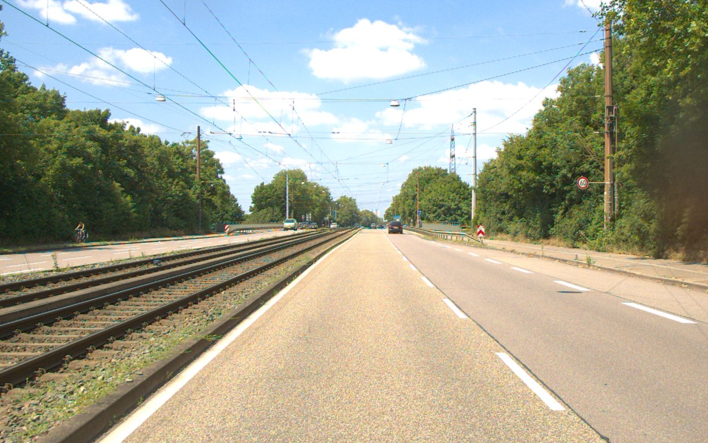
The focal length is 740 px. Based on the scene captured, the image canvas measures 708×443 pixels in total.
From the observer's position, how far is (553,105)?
155ft

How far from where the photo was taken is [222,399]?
21.3 feet

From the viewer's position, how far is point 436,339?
383 inches

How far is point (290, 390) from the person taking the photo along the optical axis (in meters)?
6.79

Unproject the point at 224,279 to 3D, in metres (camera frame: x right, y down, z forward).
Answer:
(-3.43, 1.47, 19.88)

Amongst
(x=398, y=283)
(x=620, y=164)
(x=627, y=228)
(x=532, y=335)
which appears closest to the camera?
(x=532, y=335)

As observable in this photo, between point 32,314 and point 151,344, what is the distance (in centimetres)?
388

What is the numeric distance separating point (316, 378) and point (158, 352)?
5.54 ft

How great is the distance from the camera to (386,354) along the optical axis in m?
8.64

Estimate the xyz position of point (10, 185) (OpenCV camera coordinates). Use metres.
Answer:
(-22.83, -2.29, 50.17)

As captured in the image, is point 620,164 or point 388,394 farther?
point 620,164

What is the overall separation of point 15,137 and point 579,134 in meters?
32.1

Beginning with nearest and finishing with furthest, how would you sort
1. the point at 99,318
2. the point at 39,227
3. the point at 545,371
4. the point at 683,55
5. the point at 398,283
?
the point at 545,371 → the point at 99,318 → the point at 398,283 → the point at 683,55 → the point at 39,227

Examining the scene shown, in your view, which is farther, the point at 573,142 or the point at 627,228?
the point at 573,142

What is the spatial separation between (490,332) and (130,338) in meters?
4.90

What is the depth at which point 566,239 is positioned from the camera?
43.6 meters

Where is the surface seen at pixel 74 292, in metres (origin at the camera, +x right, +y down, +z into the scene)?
(-5.92, 1.42, 15.92)

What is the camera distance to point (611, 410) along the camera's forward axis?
6052mm

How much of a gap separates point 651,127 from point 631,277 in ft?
35.5

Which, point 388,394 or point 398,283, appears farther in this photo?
point 398,283

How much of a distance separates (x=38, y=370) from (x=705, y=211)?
24.8m

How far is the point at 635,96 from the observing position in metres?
38.2

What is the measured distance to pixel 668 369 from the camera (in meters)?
7.97
